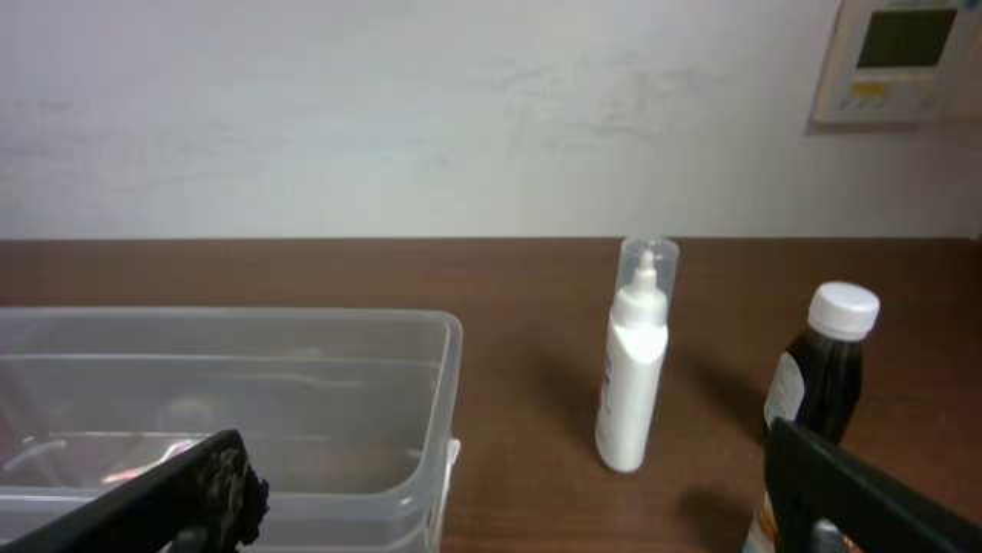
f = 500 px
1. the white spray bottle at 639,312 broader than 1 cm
Yes
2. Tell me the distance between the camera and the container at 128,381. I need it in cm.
The depth is 31.7 cm.
